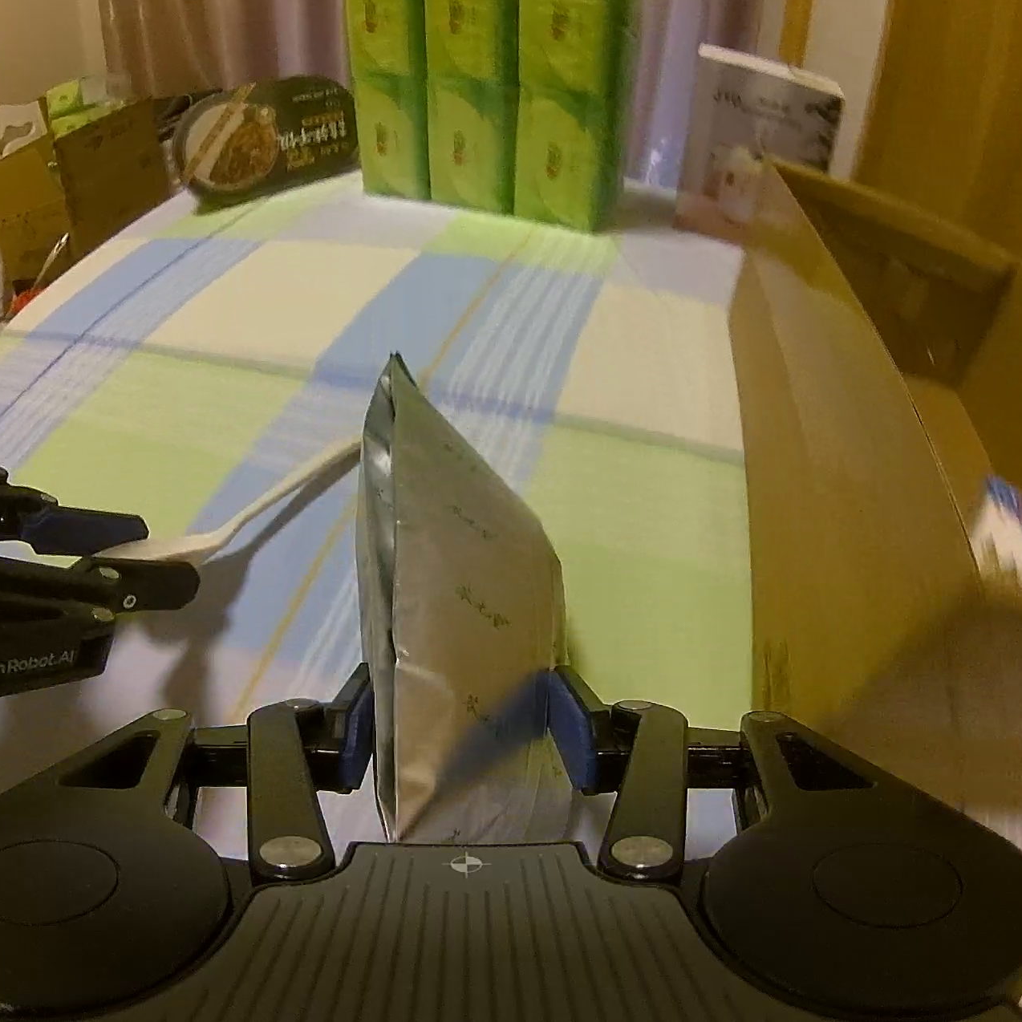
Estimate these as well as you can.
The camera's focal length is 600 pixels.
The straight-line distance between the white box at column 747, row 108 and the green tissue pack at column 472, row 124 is 24 centimetres.
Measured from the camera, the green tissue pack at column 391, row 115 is 45 centimetres away.
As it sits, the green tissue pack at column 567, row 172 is 12 centimetres tall.
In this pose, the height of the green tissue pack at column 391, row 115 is 12 centimetres.
